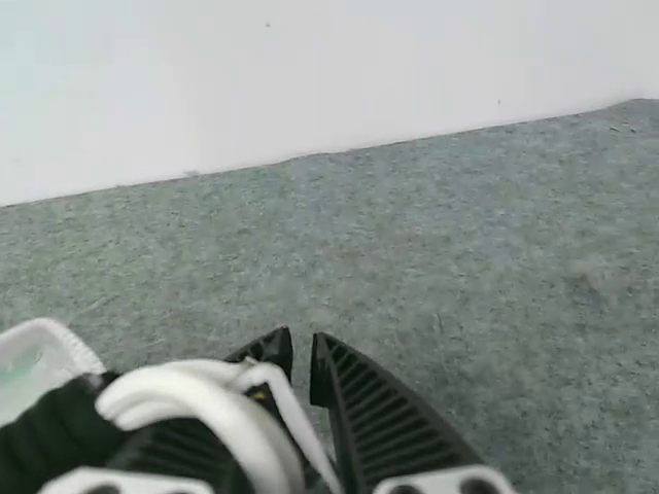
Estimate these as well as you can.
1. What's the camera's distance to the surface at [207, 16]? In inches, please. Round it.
15in.
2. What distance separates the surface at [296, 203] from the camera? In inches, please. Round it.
17in.
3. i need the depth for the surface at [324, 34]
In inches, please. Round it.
16in.
